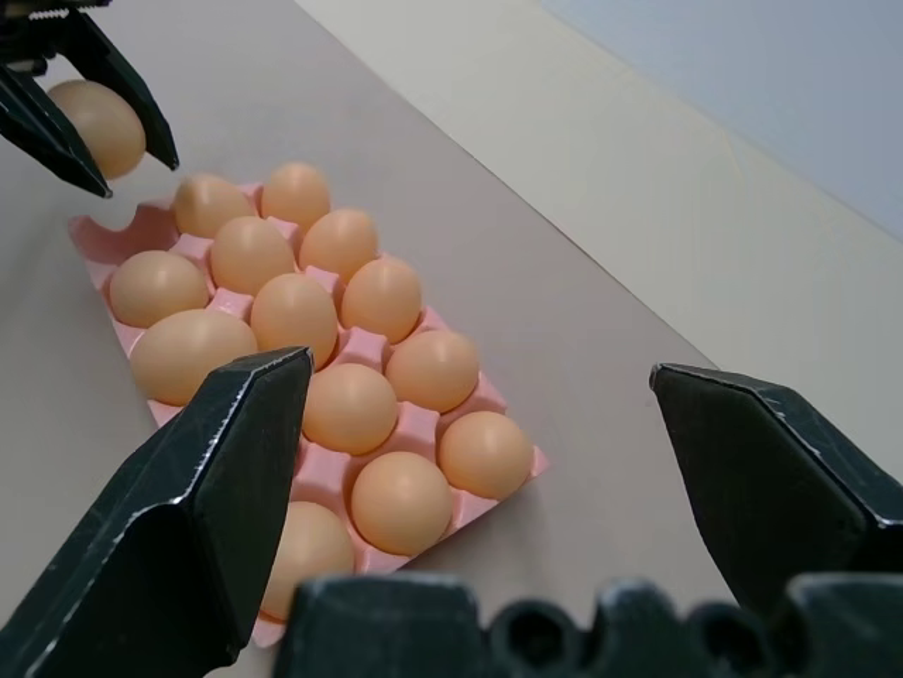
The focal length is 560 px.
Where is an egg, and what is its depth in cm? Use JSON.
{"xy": [174, 356], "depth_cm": 21.4}
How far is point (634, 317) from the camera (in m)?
0.368
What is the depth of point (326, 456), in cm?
21.7
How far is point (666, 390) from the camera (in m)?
0.098
